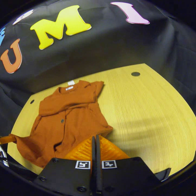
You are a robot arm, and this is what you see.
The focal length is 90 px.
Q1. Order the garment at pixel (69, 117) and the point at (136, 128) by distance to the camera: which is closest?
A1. point at (136, 128)

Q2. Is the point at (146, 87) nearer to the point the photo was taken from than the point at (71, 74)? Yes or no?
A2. Yes

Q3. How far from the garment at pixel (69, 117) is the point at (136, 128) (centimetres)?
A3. 26.6

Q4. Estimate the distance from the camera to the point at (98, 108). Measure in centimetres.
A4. 34.4

